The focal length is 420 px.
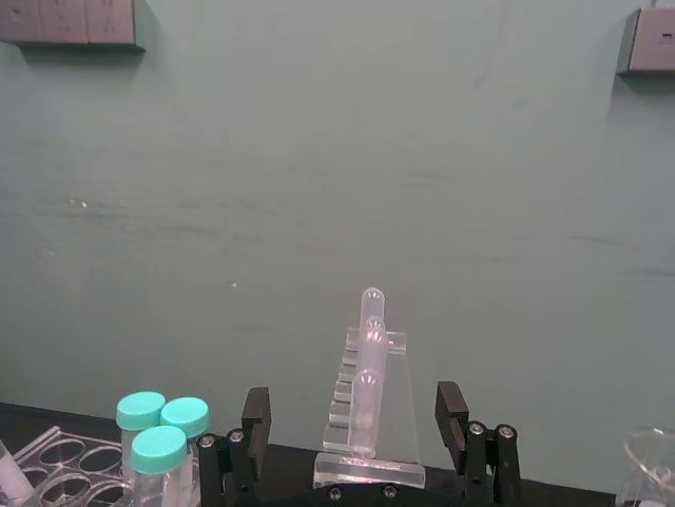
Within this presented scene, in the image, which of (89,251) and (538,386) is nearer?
(538,386)

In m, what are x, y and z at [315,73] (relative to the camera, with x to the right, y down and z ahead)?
(-0.034, -0.312, 0.712)

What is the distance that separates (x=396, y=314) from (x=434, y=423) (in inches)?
9.81

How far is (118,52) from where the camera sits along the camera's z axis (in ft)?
2.492

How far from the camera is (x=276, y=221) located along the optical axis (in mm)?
782

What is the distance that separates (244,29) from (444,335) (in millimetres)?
658

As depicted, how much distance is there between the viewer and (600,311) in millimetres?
726

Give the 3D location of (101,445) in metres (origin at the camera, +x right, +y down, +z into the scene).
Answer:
(-0.201, 0.164, 0.354)

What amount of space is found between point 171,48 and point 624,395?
1.044 meters

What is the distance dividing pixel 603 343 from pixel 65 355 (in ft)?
3.590

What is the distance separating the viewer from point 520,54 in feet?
2.166

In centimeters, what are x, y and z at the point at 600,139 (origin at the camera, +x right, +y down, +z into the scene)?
(43.0, -18.7, 66.9)

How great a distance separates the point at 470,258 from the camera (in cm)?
74.1

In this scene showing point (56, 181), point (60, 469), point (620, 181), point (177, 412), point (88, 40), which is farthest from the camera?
point (56, 181)

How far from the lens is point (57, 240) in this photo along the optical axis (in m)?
0.854

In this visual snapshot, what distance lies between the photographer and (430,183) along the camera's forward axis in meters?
0.722

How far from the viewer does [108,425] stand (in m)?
0.484

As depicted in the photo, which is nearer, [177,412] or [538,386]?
[177,412]

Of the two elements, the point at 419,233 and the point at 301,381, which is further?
the point at 301,381

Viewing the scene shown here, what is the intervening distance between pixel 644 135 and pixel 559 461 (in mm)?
621

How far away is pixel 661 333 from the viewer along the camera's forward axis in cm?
71.9

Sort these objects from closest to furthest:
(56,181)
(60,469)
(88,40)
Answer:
(60,469), (88,40), (56,181)

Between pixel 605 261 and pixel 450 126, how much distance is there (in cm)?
35.2
